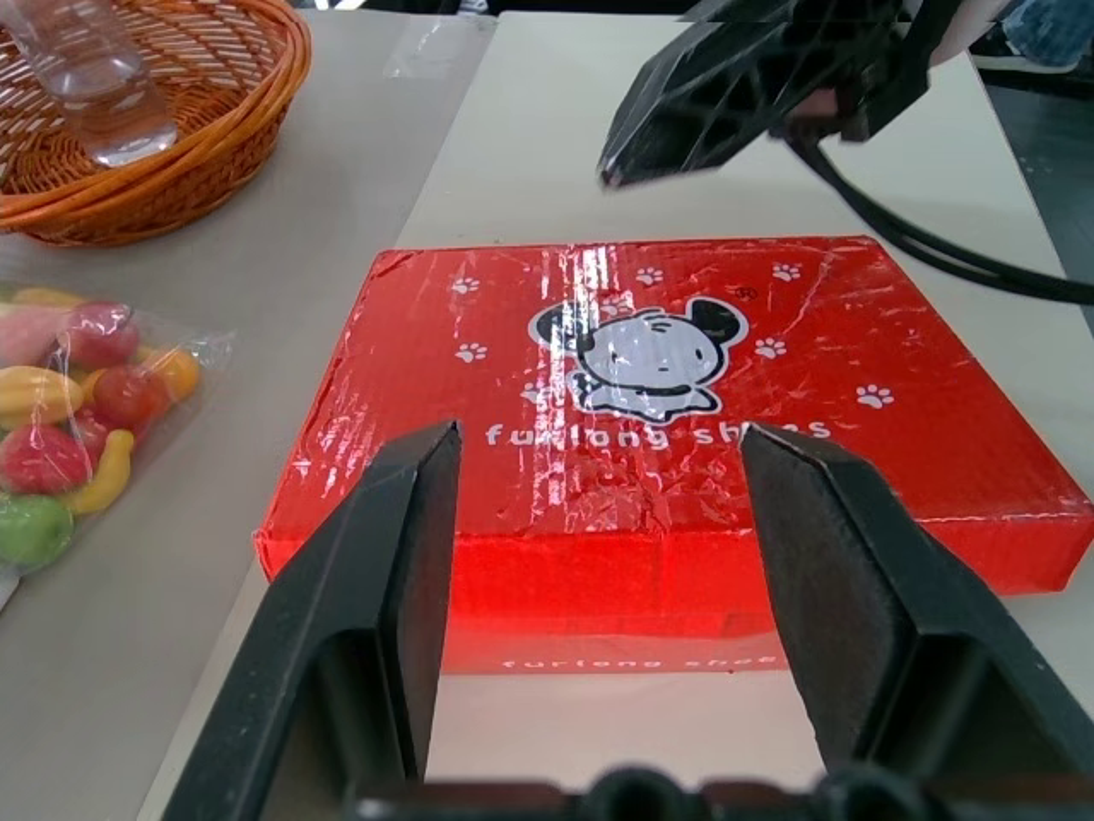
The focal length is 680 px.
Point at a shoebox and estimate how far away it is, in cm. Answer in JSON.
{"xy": [602, 372], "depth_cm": 21.5}
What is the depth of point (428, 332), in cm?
23.5
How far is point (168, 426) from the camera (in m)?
0.31
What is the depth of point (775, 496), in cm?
9.1
